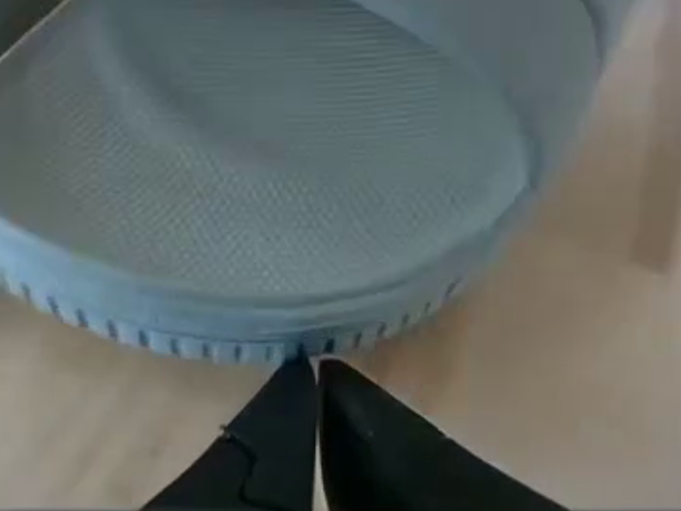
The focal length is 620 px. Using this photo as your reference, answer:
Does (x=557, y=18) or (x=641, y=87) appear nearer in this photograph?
(x=557, y=18)

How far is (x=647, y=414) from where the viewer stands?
0.139 m

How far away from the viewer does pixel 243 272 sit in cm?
10.9

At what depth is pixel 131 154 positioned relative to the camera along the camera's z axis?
0.380 feet

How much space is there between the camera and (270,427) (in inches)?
2.95

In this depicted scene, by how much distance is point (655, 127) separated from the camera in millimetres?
169

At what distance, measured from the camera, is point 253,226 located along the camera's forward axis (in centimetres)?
11.4

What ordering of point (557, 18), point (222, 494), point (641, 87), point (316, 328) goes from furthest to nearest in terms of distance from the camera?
point (641, 87) → point (557, 18) → point (316, 328) → point (222, 494)

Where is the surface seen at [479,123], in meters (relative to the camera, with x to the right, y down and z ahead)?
(0.027, -0.027, 0.131)

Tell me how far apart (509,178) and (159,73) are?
0.241 feet

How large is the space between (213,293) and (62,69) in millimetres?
58

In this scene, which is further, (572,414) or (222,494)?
(572,414)

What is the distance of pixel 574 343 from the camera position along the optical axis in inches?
5.61

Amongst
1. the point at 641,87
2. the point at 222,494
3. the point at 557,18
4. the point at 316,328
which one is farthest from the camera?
the point at 641,87

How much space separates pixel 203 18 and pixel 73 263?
6.4cm

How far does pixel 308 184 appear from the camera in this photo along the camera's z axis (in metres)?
0.120

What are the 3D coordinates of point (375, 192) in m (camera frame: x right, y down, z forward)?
(0.006, -0.012, 0.121)

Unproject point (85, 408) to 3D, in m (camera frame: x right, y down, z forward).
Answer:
(-0.052, 0.031, 0.119)

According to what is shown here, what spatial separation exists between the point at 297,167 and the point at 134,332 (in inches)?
1.73

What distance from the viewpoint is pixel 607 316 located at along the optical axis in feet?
0.480

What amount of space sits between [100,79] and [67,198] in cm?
2.9
